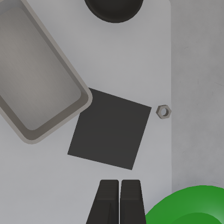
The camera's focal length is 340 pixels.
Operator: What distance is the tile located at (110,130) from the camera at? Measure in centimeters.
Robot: 50.3
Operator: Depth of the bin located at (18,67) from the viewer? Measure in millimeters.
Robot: 467
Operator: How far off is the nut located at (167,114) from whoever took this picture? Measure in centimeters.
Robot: 51.5
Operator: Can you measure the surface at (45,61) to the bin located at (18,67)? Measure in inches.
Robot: 1.3
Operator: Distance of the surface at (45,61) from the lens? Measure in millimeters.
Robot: 473
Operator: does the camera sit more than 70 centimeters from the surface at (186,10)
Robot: Nope.
